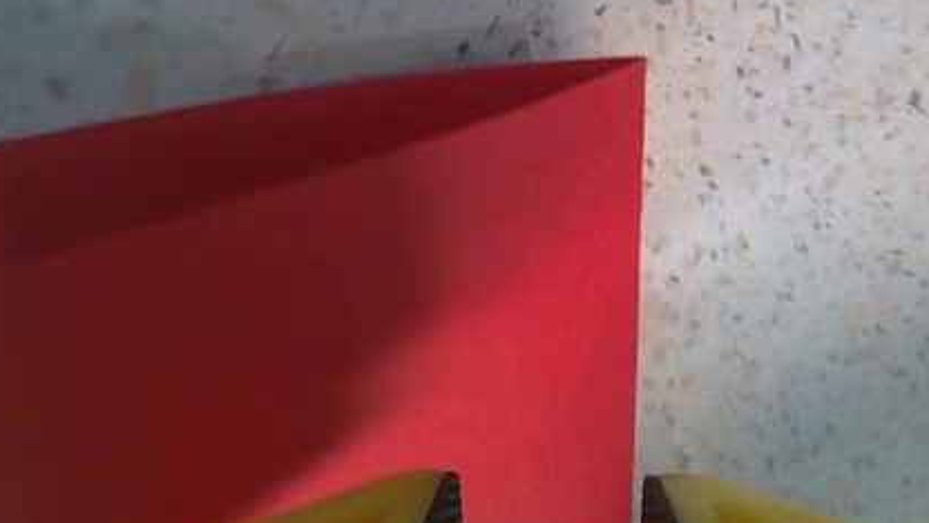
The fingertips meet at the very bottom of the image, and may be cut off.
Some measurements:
For the arm to point straight at the red paper at column 251, row 327, its up/down shift in the gripper's own frame is 0.6 inches up.
Lining my fingers up with the red paper at column 251, row 327 takes a sideways move of 1.3 inches to the left.
The axial distance from the jaws to the red paper at column 251, row 327 is 0.5 inches.
